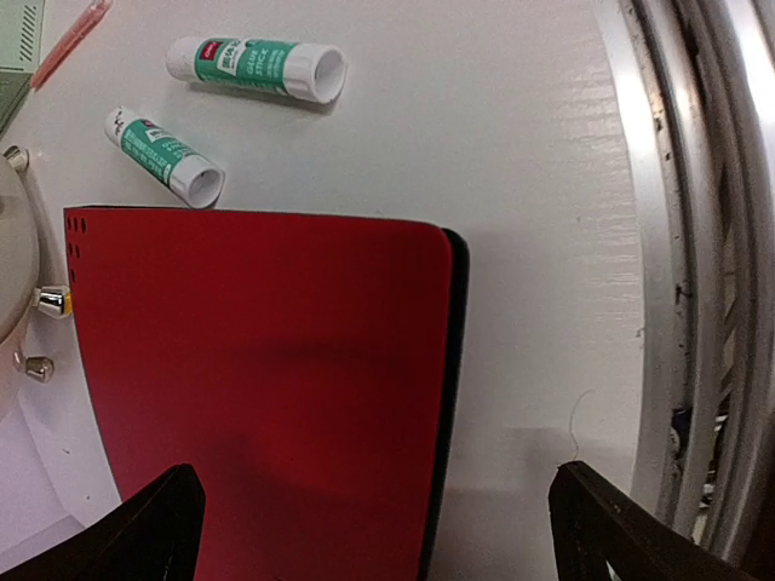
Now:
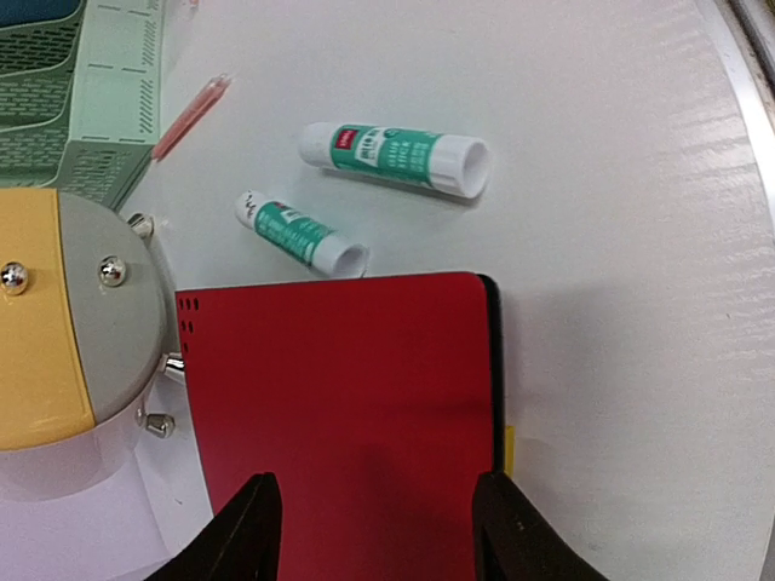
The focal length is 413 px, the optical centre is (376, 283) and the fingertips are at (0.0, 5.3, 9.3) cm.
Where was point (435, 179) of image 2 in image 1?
[289, 84]
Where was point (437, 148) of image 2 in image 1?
[292, 54]
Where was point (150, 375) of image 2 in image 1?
[23, 311]
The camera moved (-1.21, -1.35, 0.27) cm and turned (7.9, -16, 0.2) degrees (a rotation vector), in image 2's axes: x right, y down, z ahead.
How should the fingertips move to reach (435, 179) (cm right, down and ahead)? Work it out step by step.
Same point in image 1: (289, 84)
Lens distortion: too large to triangulate
Depth by eye ≈ 13.1 cm
Right of the camera = (x − centre x) × depth / focal length = (435 − 376) × 13.1 / 413 = 1.9 cm
Down from the camera = (y − centre y) × depth / focal length = (179 − 283) × 13.1 / 413 = -3.3 cm
From the fingertips = (right, down, depth) − fingertips = (1.9, -3.3, 13.1) − (0.0, 5.3, 9.3) = (1.9, -8.6, 3.8) cm
If I closed now, would that point be between the fingertips? no
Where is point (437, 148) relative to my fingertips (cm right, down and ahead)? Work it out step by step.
Same point in image 1: (292, 54)
Lens distortion: too large to triangulate
Depth by eye ≈ 12.7 cm
Right of the camera ≈ 2.0 cm
Down from the camera ≈ -4.3 cm
From the fingertips = (right, down, depth) − fingertips = (2.0, -4.3, 12.7) − (0.0, 5.3, 9.3) = (2.0, -9.6, 3.4) cm
If I closed now, would that point be between the fingertips? no
